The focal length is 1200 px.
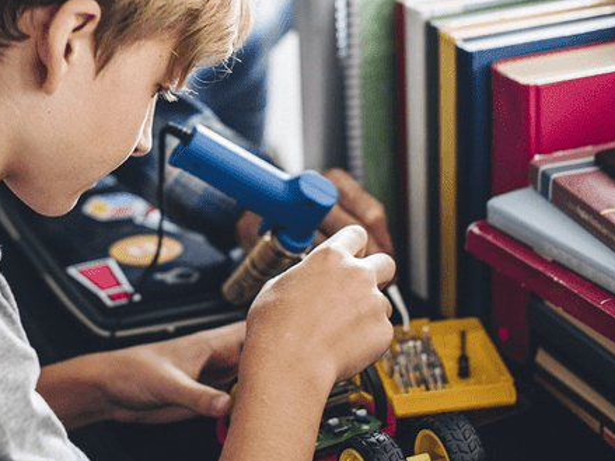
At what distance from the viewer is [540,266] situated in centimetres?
104

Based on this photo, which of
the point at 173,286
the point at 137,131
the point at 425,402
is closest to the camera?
the point at 137,131

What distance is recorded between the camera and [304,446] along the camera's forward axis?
0.88 metres

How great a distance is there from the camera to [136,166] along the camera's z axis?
1.41 metres

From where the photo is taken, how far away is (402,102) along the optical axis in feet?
4.20

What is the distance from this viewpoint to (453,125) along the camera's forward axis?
3.98ft

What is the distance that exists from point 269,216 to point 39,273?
13.6 inches

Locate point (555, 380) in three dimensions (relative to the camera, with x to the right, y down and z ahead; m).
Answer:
(0.22, 0.14, 1.10)

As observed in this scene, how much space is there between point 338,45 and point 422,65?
13 centimetres

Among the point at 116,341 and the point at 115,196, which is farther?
the point at 115,196

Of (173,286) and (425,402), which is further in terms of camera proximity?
(173,286)

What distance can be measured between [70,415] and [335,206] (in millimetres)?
365

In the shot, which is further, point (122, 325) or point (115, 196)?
point (115, 196)

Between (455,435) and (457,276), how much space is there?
1.13 ft

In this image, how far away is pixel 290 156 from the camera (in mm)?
2172

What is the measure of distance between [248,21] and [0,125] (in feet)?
0.75

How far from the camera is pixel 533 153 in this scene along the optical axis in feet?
3.72

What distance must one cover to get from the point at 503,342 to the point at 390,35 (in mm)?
337

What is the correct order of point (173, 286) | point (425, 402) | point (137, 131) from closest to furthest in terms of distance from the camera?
point (137, 131) < point (425, 402) < point (173, 286)

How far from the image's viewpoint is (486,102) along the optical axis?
3.83 ft

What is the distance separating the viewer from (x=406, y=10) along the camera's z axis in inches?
48.1

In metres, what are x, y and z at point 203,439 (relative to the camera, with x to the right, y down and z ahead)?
(-0.09, 0.19, 1.06)

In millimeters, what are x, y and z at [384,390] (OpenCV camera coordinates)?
(65, 137, 1037)
